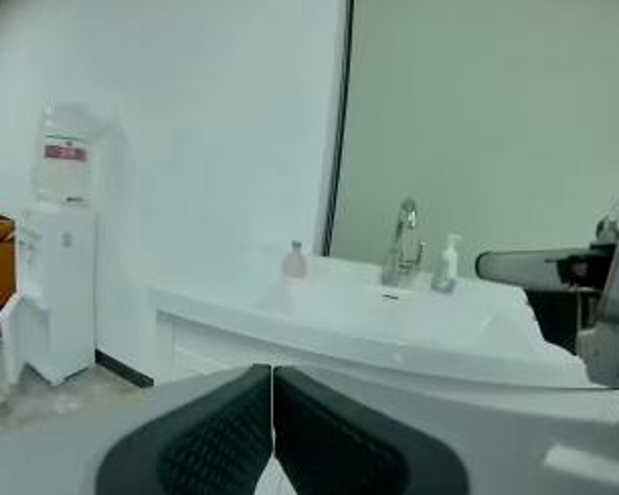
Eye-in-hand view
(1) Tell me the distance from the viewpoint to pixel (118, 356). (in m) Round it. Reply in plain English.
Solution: Pixel (118, 356) has a depth from the camera of 1.34 meters.
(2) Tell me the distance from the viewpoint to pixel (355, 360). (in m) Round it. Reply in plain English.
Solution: Pixel (355, 360) has a depth from the camera of 0.51 meters.
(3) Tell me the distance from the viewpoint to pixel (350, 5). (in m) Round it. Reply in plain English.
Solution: Pixel (350, 5) has a depth from the camera of 1.07 meters.
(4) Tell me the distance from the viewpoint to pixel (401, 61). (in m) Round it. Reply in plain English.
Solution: Pixel (401, 61) has a depth from the camera of 1.05 meters.
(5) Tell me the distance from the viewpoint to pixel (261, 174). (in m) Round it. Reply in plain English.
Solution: Pixel (261, 174) has a depth from the camera of 1.06 meters.
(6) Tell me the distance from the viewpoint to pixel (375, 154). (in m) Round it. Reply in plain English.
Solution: Pixel (375, 154) has a depth from the camera of 1.11 meters.
